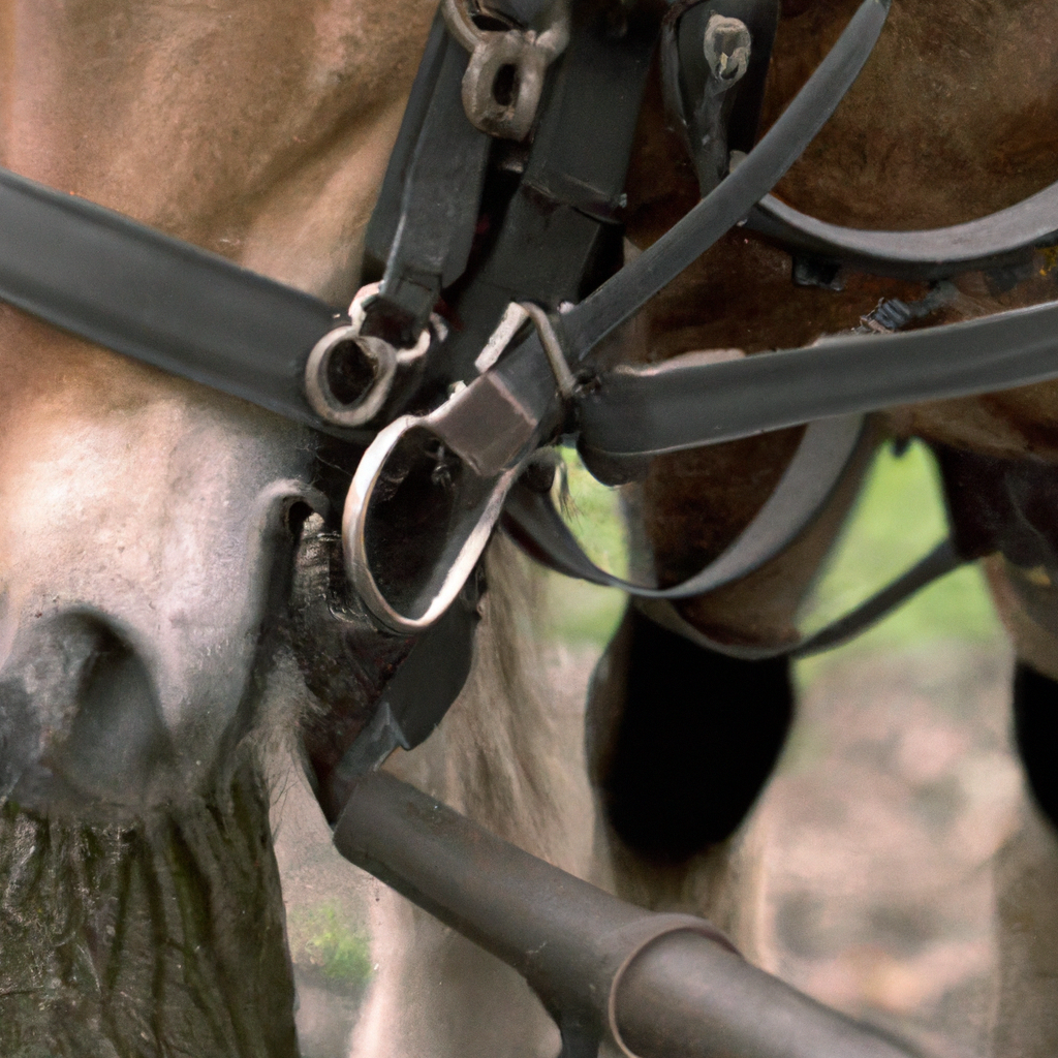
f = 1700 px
Question: Teleop here, how wide is the metal clasp located at <446, 480> so I can set the jaws? Round it. Tell me briefly.
Answer: The metal clasp located at <446, 480>: about 2 inches.

Question: What does the metal ring located at <369, 353> measure across? Round it. Tell me briefly.
Answer: 1 inch wide.

Question: Whats the length of the metal ring located at <369, 353>
Round it. Tell me briefly.
Answer: around 2 inches

Question: Length of the straight line joining the metal ring located at <369, 353> and the black leather billet strap located at <429, 193>? Round it. Tell me briefly.
Answer: Looks like 2 inches.

Question: Give the true size of the metal clasp located at <446, 480> along its longest axis. Round it. Tell me briefly.
Answer: It's about 4 inches long.

Question: Quick one: is the black leather billet strap located at <429, 193> under 3 inches wide?
Answer: Yes.

